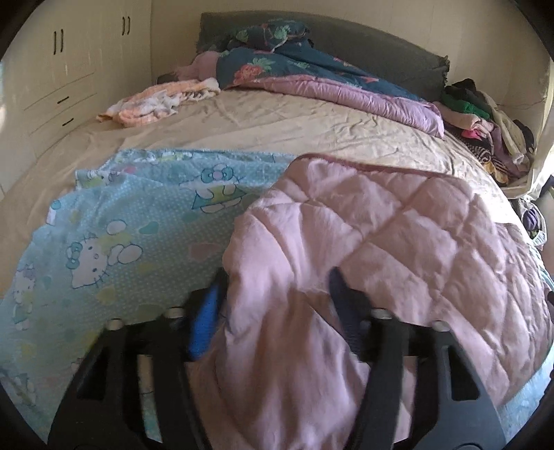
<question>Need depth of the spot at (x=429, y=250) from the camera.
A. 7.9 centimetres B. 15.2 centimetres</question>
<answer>B</answer>
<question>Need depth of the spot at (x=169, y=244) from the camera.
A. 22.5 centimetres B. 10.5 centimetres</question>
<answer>A</answer>
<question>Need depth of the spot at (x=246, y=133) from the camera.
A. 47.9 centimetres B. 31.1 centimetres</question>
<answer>A</answer>
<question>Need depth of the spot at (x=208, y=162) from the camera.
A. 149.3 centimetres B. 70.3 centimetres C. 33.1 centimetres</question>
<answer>C</answer>
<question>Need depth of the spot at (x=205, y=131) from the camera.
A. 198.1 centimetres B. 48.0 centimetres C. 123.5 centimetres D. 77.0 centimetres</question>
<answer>B</answer>
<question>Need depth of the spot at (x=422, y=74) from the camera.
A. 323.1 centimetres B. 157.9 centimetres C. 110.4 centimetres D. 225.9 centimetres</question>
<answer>C</answer>
